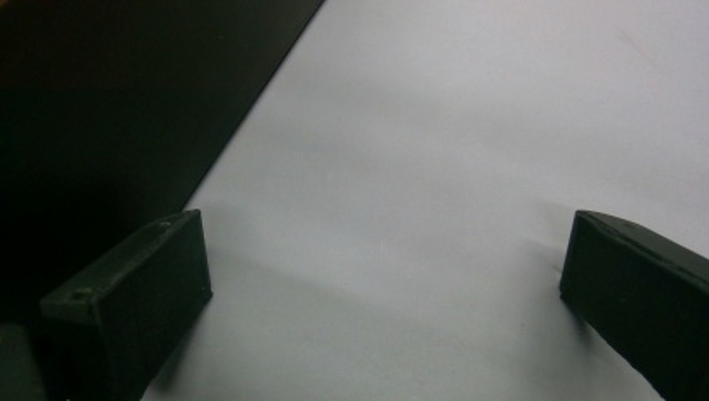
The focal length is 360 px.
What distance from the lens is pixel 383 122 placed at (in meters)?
0.144

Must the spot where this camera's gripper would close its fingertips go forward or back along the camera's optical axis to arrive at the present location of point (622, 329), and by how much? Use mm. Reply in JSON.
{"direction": "back", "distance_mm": 33}

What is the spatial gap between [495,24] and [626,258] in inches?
5.10

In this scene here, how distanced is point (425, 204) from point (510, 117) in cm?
5.3

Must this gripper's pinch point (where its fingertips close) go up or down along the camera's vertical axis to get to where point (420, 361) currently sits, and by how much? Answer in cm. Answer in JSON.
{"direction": "down", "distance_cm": 4.2}

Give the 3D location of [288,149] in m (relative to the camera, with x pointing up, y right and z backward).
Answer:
(0.019, -0.025, -0.140)

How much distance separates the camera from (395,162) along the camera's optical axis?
0.136 m

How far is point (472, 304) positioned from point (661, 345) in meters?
0.050

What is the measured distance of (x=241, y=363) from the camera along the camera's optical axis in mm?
108

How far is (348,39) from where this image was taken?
0.537ft

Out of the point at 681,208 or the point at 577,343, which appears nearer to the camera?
the point at 577,343

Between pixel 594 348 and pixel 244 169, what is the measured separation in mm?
121

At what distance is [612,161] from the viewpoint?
0.444 ft

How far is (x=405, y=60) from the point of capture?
0.157 metres

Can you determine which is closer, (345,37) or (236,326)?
(236,326)

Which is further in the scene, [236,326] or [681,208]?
[681,208]

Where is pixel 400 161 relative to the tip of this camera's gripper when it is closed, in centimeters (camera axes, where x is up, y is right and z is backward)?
(2.1, 0.9, -2.4)

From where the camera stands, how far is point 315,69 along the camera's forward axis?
157mm

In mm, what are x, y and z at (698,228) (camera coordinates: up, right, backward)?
(-10, 118, -124)

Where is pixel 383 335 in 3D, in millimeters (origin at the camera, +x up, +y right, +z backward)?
(-41, 9, -111)

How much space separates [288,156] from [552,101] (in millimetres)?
109

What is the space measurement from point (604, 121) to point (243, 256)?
0.146 metres

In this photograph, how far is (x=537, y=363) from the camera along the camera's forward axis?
107 millimetres

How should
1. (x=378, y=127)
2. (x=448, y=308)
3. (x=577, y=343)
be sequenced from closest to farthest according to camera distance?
(x=577, y=343)
(x=448, y=308)
(x=378, y=127)

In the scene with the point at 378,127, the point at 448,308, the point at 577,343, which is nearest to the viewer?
the point at 577,343

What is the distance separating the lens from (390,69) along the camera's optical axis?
0.156 meters

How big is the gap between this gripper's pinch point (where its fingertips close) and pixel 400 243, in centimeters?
1.5
